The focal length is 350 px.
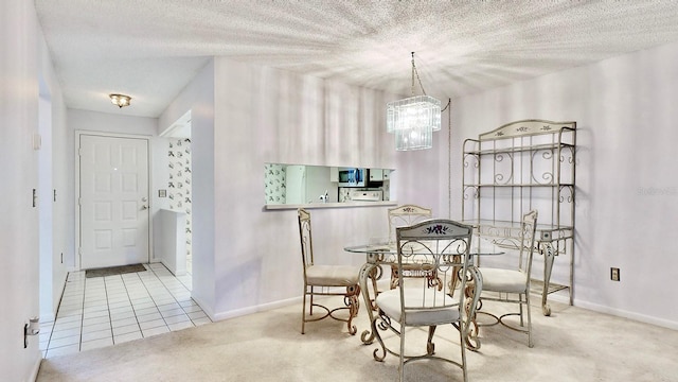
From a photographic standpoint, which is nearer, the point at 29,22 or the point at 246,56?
the point at 29,22

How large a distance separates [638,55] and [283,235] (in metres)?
3.60

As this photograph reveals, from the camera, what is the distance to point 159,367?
88.2 inches

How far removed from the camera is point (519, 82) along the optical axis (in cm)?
389

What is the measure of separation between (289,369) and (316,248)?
62.8 inches

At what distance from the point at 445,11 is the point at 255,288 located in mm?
2768

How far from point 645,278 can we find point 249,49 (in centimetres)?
393

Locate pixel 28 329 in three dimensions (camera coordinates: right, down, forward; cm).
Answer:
(-172, 76, 191)

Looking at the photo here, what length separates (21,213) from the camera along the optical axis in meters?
1.83

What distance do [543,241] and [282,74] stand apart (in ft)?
9.66

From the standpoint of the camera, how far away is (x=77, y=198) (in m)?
5.03

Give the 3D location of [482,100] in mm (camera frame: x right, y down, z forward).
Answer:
(1775, -1120, 4277)

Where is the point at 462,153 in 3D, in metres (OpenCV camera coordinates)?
(1.60, -0.49, 4.47)

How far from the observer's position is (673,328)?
111 inches

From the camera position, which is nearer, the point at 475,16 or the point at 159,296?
the point at 475,16

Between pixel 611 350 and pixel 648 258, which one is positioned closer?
pixel 611 350

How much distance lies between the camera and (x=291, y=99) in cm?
354

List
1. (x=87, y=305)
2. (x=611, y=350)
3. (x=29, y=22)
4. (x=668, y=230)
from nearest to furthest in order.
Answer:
(x=29, y=22) → (x=611, y=350) → (x=668, y=230) → (x=87, y=305)

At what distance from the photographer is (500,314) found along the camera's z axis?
10.2ft

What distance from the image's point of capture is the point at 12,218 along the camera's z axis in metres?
1.64

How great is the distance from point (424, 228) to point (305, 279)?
124 cm

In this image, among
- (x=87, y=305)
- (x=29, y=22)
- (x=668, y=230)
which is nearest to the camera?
(x=29, y=22)
